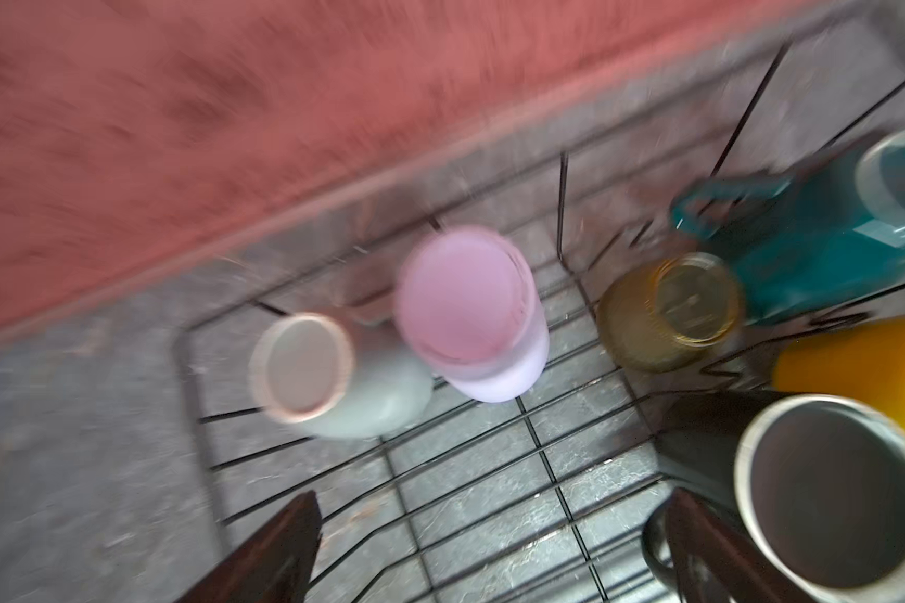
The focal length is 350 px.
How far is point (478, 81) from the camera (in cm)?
30.9
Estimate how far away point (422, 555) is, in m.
0.275
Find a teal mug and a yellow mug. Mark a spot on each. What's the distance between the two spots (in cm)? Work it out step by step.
Teal mug: pixel (827, 228), depth ≈ 17.1 cm
Yellow mug: pixel (886, 375), depth ≈ 17.5 cm
Offset across the image ≈ 7.6 cm
Depth offset = 17.5 - 17.1 = 0.4 cm
Total distance = √(offset across the image² + depth offset²) = √(7.6² + 0.4²) = 7.6 cm
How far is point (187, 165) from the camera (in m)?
0.276
